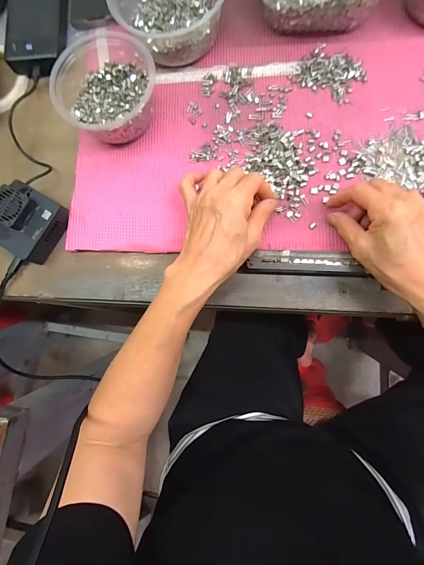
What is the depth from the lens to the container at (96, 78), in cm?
36.2
